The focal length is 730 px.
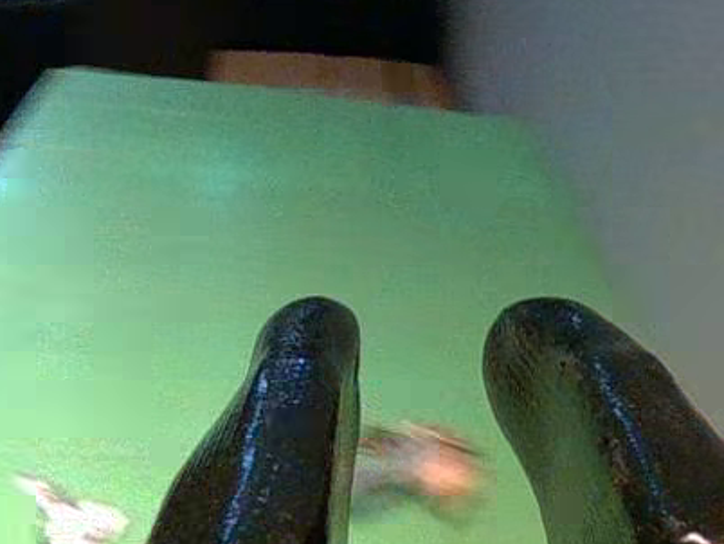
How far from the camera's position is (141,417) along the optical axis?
0.366 meters

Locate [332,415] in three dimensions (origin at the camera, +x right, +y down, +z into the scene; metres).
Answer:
(-0.003, 0.014, 0.072)

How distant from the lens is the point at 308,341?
85mm

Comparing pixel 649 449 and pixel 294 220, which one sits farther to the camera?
pixel 294 220

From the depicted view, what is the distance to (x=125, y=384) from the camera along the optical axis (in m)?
0.381

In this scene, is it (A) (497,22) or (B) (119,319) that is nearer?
(B) (119,319)

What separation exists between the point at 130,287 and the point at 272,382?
0.391 meters

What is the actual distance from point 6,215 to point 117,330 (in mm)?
141

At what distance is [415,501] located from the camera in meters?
0.335

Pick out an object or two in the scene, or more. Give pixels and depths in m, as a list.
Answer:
- keys (418, 465): 0.321 m

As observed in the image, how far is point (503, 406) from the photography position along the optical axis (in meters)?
0.101

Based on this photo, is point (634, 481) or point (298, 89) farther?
point (298, 89)

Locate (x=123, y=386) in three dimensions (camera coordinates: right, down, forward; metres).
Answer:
(-0.123, 0.060, 0.379)

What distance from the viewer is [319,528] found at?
61mm

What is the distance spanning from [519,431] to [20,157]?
0.537 metres

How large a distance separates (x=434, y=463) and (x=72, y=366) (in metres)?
0.199

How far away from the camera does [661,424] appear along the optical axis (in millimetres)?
67

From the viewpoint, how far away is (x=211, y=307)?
437 millimetres
